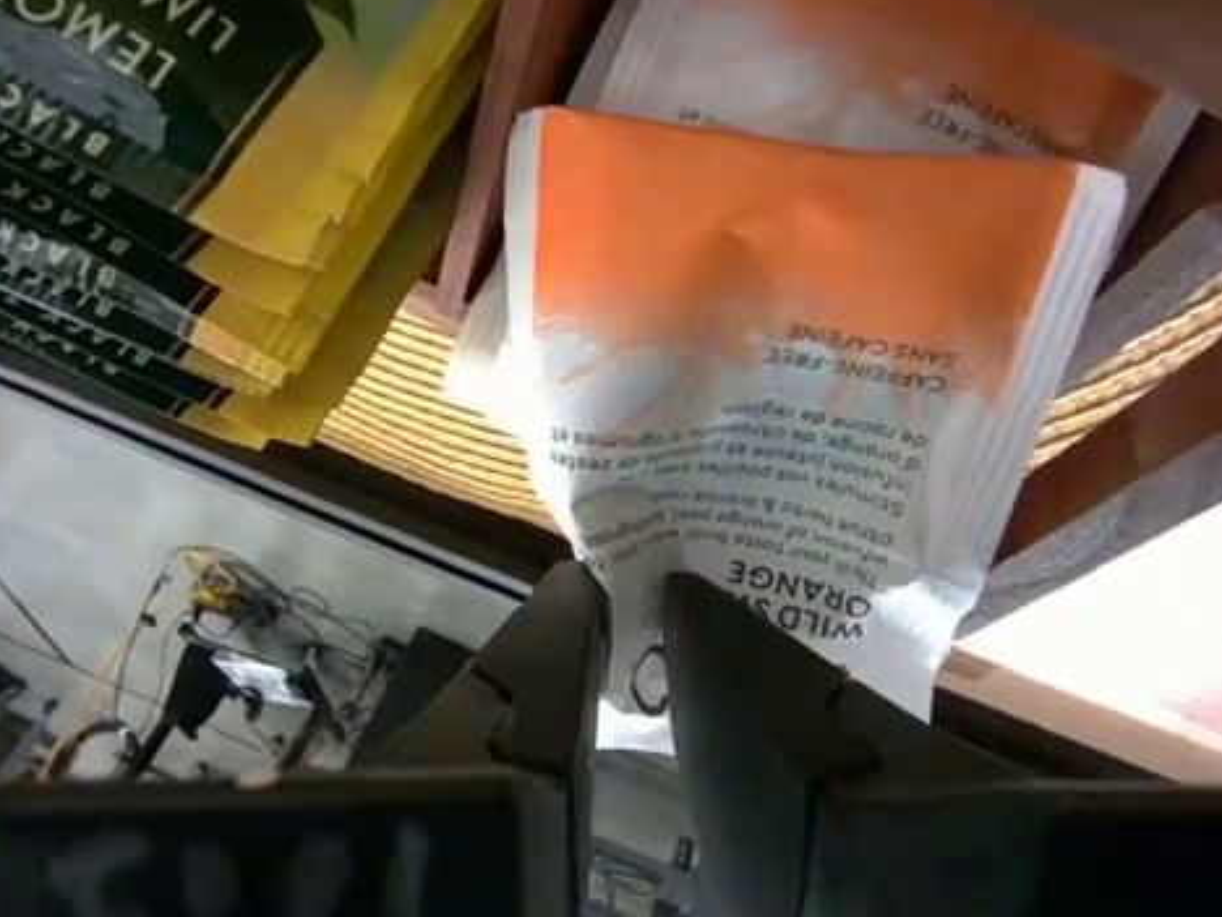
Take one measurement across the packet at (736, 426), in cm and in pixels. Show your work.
Real span ≈ 5.6 cm
Endpoints: (536, 406), (1027, 456)
Span in pixels = √((1027 − 536)² + (456 − 406)²) = 494 px
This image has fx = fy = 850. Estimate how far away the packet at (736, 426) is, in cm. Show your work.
Distance = focal length × real span / span in pixels = 850 × 5.6 / 494 = 9.6 cm
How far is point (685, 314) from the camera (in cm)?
9.7
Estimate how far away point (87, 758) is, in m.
2.913
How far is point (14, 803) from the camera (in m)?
0.035
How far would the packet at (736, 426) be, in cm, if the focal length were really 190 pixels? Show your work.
Distance = focal length × real span / span in pixels = 190 × 5.6 / 494 = 2.2 cm
